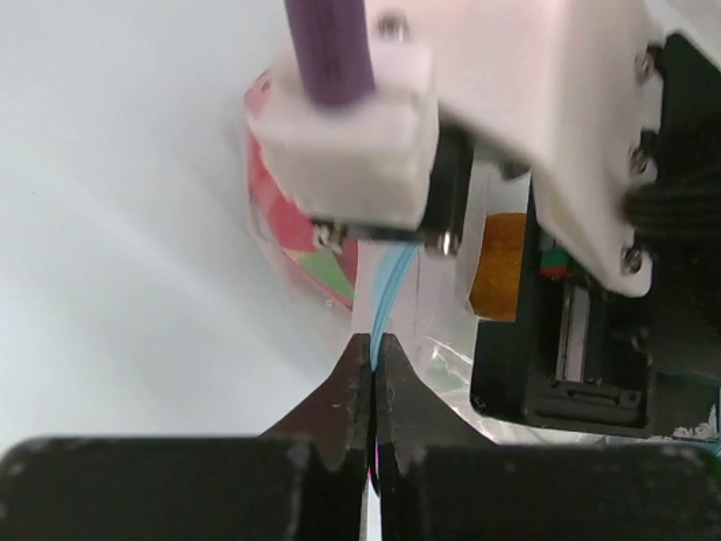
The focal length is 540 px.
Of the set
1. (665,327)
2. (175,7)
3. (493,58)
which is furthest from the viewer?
(175,7)

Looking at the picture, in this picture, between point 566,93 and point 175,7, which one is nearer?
point 566,93

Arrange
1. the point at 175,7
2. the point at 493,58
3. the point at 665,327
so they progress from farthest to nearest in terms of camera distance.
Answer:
1. the point at 175,7
2. the point at 665,327
3. the point at 493,58

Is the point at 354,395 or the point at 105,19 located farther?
the point at 105,19

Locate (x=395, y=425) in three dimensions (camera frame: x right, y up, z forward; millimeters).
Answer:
(5, -24, 83)

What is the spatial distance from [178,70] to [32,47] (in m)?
0.07

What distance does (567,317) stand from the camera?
11.5 cm

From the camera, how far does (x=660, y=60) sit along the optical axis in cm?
11.0

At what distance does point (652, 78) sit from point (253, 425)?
23.4 cm

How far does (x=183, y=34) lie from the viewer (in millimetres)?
249

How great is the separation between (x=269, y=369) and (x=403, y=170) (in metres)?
0.21

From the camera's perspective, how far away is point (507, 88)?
8.0 centimetres

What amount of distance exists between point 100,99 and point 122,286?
0.291ft

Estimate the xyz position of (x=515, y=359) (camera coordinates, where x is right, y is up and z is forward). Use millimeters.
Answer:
(35, -20, 118)

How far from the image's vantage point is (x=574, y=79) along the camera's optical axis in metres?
0.08

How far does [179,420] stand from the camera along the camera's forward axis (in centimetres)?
26.3

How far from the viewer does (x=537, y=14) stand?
0.08 metres

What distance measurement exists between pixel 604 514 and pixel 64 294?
279mm

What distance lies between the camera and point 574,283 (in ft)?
0.37

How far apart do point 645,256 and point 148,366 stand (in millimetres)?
232

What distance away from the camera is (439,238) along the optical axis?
0.09 m

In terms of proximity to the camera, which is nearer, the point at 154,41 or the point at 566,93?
the point at 566,93

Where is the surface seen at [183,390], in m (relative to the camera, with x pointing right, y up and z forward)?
(-0.089, -0.059, 0.264)
